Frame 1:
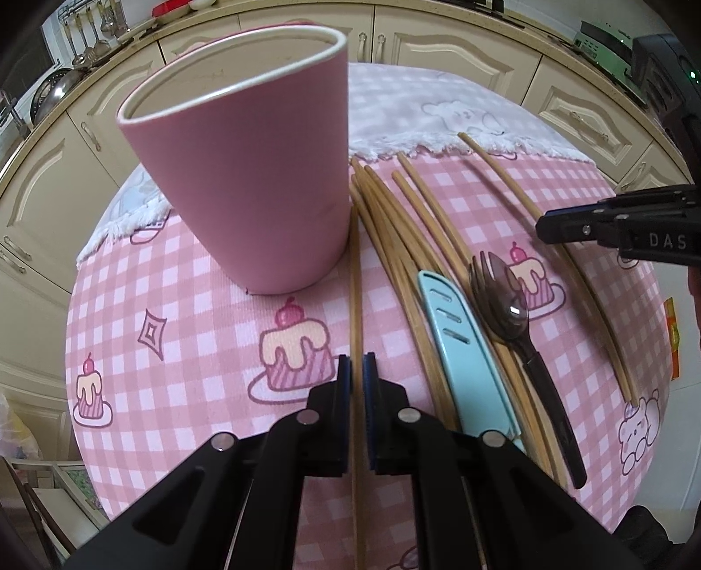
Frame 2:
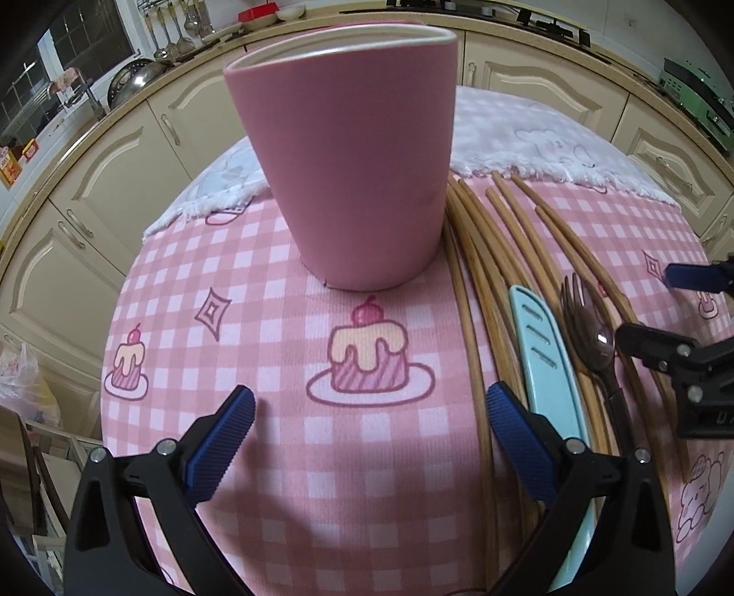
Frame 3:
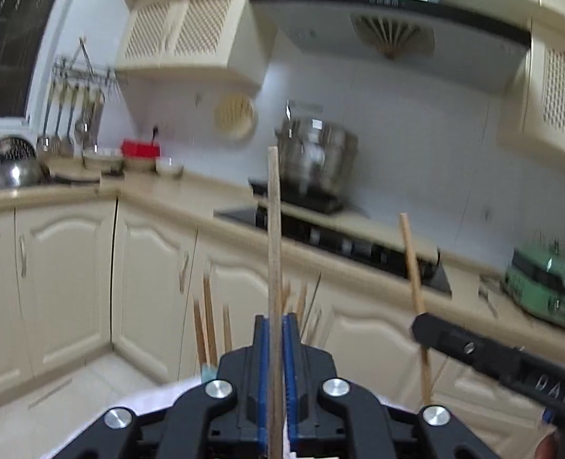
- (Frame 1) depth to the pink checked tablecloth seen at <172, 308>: 14 cm.
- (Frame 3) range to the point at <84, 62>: 125 cm.
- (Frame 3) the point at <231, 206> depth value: 120 cm.
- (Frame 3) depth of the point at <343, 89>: 132 cm.
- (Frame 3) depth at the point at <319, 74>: 134 cm.
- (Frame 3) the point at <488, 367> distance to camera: 13 cm.
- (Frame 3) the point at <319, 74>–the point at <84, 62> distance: 117 cm.
